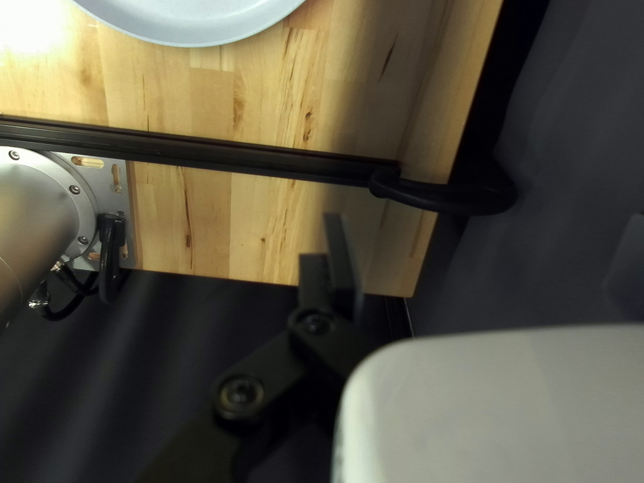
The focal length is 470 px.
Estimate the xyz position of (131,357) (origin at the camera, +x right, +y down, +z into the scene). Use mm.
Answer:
(-243, 148, 590)

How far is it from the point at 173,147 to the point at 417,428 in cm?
36.5

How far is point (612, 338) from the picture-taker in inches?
3.16

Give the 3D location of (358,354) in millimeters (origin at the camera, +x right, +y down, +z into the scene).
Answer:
(7, 22, 94)

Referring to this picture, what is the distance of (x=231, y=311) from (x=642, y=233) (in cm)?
56.4

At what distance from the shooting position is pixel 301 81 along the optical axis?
0.38 meters

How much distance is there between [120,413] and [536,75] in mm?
568

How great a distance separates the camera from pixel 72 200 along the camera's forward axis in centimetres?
41.3

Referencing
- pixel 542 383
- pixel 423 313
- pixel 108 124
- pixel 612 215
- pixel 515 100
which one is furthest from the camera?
pixel 423 313

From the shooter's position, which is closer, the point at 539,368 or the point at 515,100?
the point at 539,368

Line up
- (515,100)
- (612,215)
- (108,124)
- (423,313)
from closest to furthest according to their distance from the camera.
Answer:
1. (612,215)
2. (108,124)
3. (515,100)
4. (423,313)

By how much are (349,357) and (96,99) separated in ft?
1.22

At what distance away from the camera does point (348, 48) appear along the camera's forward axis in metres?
0.36

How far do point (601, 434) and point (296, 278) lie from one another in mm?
429

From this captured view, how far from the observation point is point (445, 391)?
0.07 meters

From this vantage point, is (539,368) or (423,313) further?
(423,313)

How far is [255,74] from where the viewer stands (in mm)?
371

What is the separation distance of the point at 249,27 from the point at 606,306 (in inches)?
12.77

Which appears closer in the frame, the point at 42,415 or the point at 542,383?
the point at 542,383

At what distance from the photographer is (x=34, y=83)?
372 millimetres

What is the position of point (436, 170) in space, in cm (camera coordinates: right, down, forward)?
(9.8, -6.2, 41.9)

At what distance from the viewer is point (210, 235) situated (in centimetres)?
45.7

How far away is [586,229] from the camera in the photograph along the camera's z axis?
0.38 m
